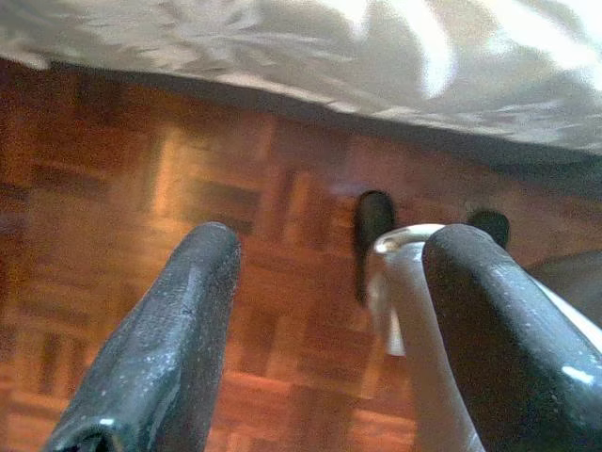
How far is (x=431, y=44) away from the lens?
0.684 feet

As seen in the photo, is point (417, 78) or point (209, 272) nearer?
point (209, 272)

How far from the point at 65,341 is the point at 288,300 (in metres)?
0.423

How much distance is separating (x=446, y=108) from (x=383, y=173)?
375 mm

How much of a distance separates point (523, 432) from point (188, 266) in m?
0.064

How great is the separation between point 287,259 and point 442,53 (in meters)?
0.500

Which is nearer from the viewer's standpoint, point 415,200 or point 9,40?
point 9,40

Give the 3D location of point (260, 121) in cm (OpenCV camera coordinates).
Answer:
(-7.3, -17.3, 64.0)

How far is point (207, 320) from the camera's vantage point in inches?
2.63

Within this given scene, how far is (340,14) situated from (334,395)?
675 mm

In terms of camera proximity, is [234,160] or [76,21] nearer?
[76,21]

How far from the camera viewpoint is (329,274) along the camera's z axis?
2.225ft

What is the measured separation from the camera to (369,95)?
28.7cm

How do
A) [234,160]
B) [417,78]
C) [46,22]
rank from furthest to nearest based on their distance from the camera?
1. [234,160]
2. [46,22]
3. [417,78]

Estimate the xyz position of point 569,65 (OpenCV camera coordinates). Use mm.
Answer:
(147, -88, 209)

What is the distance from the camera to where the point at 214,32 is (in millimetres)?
251

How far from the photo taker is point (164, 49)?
297 mm

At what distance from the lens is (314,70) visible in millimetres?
271

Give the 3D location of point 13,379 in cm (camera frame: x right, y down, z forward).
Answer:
(-54.9, 29.3, 71.4)

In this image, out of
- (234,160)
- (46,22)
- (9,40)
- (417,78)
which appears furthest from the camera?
(234,160)

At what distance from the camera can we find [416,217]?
2.184 feet

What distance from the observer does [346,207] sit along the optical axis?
0.663 meters

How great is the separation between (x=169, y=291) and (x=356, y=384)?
719 millimetres
